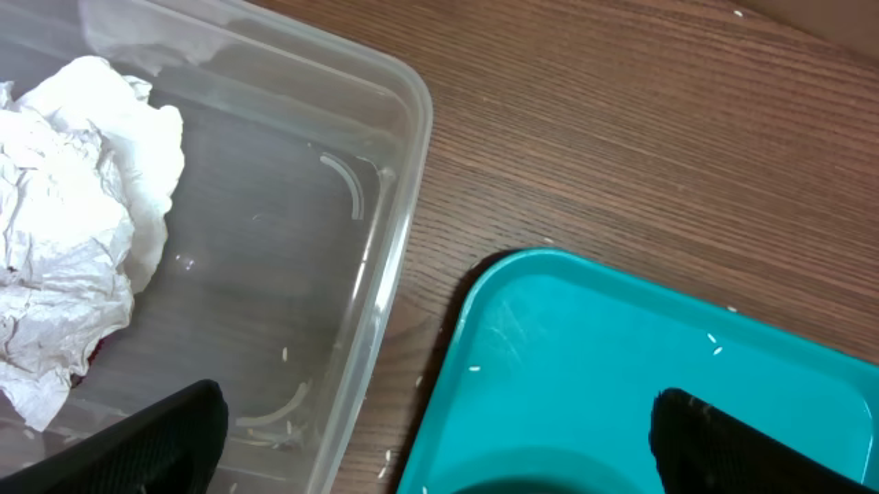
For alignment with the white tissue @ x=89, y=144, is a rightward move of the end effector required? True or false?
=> False
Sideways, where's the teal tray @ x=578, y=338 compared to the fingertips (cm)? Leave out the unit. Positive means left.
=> -8.1
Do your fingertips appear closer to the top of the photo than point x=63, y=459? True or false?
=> True
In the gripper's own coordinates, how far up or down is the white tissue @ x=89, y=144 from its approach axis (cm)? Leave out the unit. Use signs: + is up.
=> 3.0
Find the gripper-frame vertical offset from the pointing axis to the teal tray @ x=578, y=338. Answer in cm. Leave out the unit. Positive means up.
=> -9.0
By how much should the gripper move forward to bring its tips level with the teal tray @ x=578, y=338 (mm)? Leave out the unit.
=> 141
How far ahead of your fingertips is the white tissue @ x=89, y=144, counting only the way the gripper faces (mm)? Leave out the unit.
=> 113
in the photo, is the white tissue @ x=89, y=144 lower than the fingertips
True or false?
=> False
